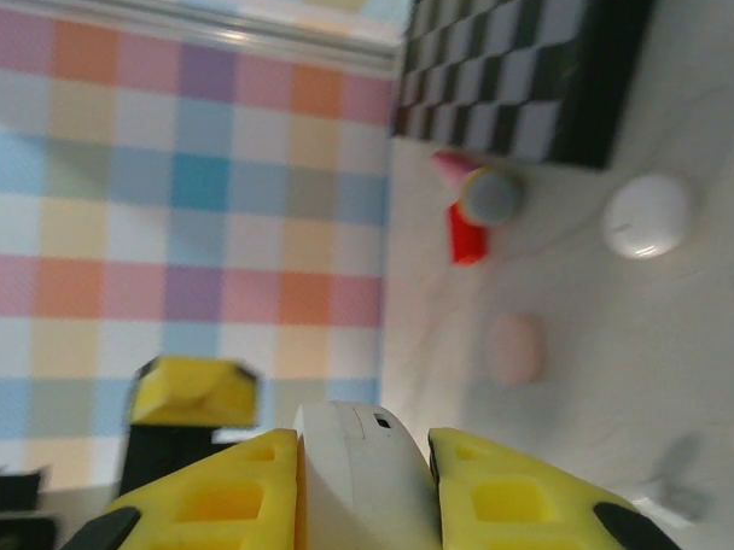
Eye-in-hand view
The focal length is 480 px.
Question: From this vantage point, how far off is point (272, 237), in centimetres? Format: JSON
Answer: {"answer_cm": 76.8}

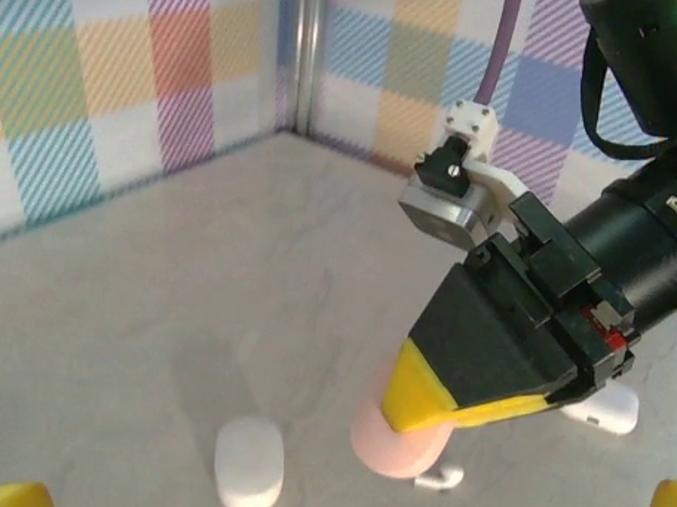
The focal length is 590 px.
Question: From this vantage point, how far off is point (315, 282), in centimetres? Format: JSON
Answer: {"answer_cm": 53.7}

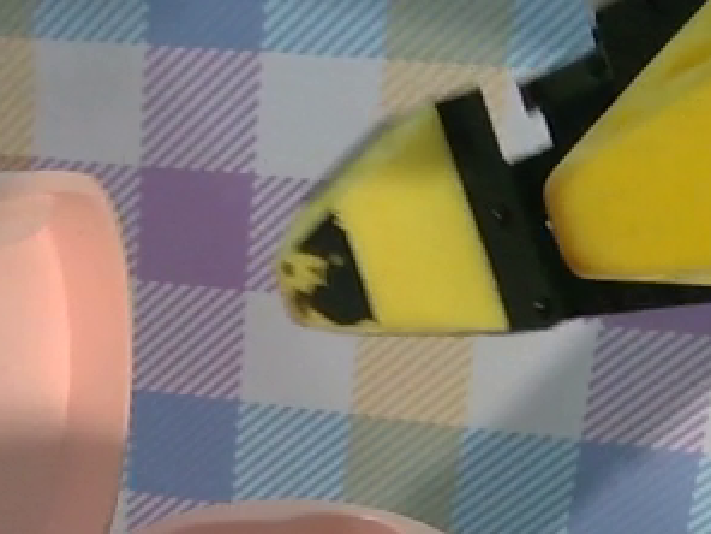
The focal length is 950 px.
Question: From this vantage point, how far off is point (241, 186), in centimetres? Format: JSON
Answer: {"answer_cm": 72.0}

